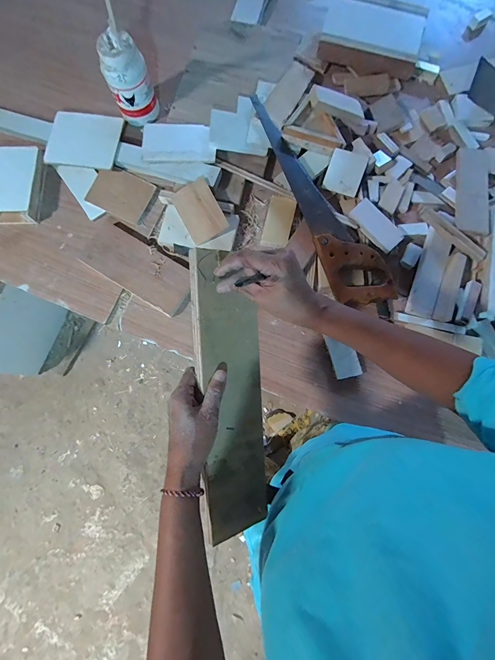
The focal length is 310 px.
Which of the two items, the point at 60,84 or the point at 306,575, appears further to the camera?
the point at 60,84

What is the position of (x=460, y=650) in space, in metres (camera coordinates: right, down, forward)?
(0.112, 0.168, 0.161)

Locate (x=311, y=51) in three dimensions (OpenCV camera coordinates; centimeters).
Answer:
(13.9, -60.8, 67.1)

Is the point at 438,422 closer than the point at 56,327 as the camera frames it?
Yes

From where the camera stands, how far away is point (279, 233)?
0.580m

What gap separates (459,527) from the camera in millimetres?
205

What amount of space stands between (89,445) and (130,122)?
117.4 cm

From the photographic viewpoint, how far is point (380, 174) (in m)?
0.604

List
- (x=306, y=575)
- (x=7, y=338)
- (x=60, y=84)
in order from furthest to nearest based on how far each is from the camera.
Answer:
(x=7, y=338) → (x=60, y=84) → (x=306, y=575)

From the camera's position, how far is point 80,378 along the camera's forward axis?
1.299 metres

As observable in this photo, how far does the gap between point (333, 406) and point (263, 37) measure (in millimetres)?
801

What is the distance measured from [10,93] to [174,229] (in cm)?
51.5

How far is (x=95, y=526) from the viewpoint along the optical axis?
47.13 inches

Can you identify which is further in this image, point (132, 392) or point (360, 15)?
point (132, 392)

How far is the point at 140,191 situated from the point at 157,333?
28.8 cm

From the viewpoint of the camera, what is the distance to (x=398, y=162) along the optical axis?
0.610 meters

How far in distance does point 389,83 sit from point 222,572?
5.204ft

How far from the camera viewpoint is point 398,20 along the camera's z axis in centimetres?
63.8

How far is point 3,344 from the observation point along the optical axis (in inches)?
43.71

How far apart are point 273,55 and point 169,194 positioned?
0.398 meters

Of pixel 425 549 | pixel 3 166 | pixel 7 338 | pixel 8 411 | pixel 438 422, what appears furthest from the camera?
pixel 8 411

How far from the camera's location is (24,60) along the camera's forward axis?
690mm

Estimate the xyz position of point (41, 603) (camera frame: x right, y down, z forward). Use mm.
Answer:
(-780, 1033, 1161)
